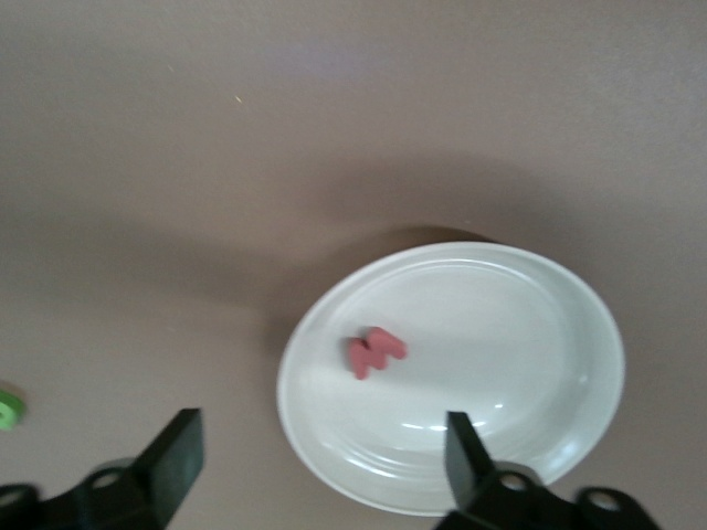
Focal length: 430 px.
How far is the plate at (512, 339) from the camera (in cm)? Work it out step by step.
Actual span ≈ 19.5 cm
Edges: (281, 423), (616, 326)
Apparent span = sqrt((616 - 281)^2 + (423 - 326)^2) = 349 px
Depth = focal length * actual span / apparent span = 430 * 19.5 / 349 = 24.0 cm
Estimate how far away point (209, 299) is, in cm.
25.1
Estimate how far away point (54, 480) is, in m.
0.313
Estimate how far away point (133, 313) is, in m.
0.255
